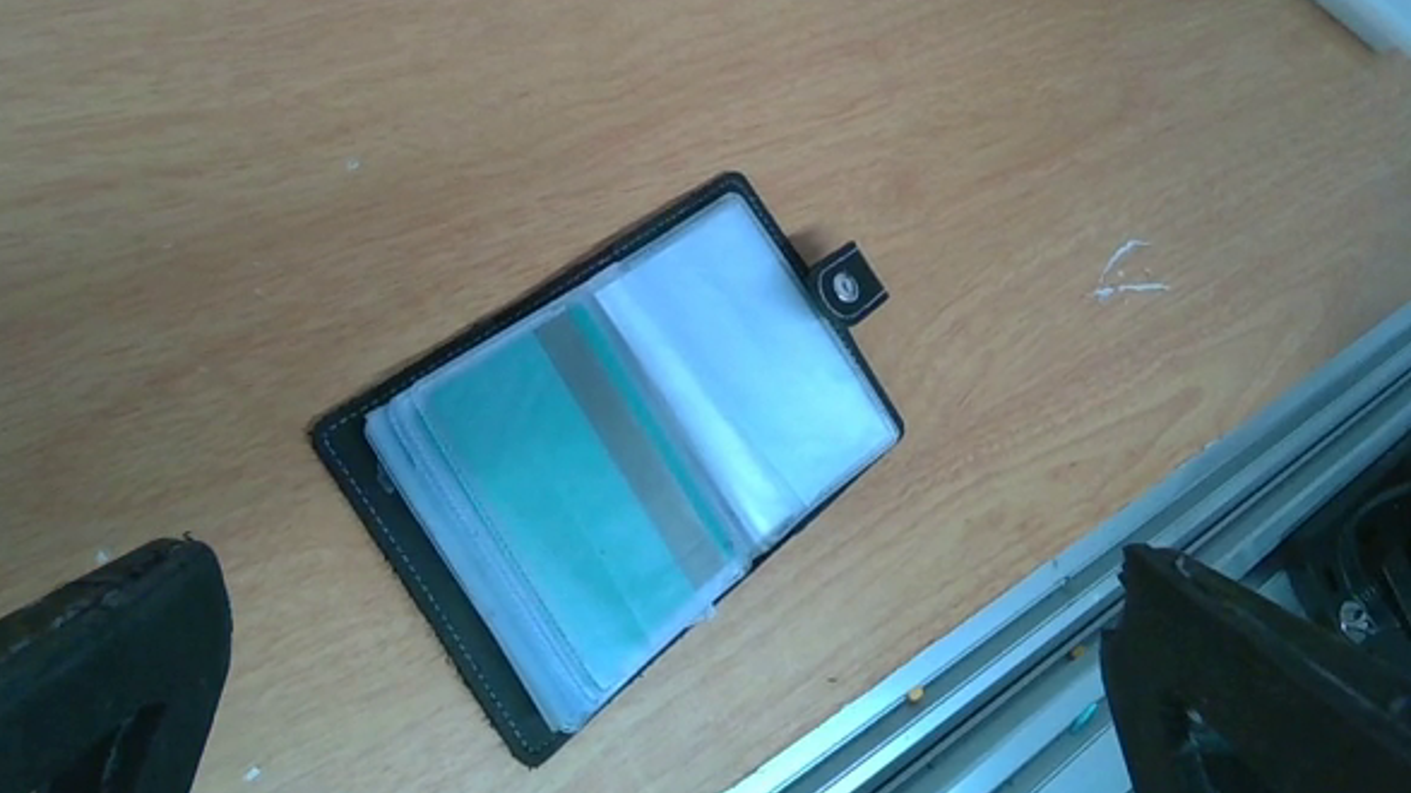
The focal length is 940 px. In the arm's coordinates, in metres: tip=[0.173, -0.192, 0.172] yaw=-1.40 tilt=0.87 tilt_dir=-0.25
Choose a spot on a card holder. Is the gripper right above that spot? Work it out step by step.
Card holder: at (582, 469)
Going straight down, the gripper lands at: (381, 582)
Gap right in the image ≈ 0.049 m
Gap up in the image ≈ 0.030 m
Image right, in the arm's axes = (cos(yaw), sin(yaw)) = (cos(-1.40), sin(-1.40)) = (0.170, -0.985)
Image up, in the arm's axes = (-sin(yaw), cos(yaw)) = (0.985, 0.170)
Move = gap right × image right + gap up × image up = 0.049 × (0.170, -0.985) + 0.030 × (0.985, 0.170) = (0.038, -0.043) m
Goal = tip + move = (0.173, -0.192) + (0.038, -0.043) = (0.211, -0.235) m
Distance to move = √(0.038² + (-0.043)²) = 0.057 m
Lined up (within 0.02 m)? 0.057 ≥ 0.02, so no
